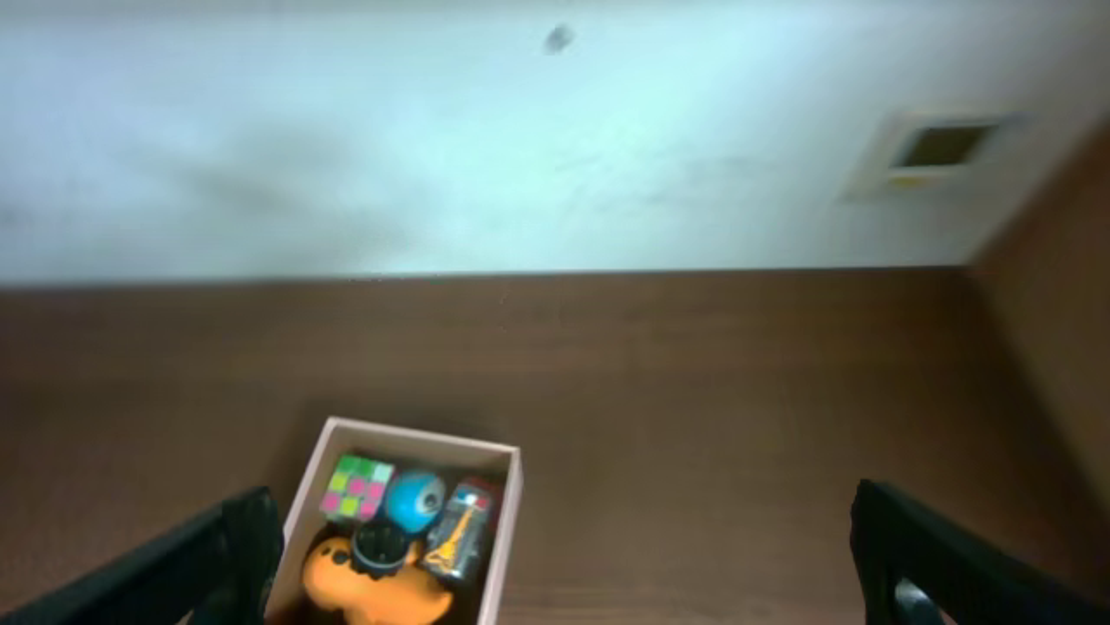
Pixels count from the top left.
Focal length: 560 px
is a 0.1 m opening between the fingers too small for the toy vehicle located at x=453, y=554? No
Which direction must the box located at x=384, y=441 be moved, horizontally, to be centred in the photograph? Right
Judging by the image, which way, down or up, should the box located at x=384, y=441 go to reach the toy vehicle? Down
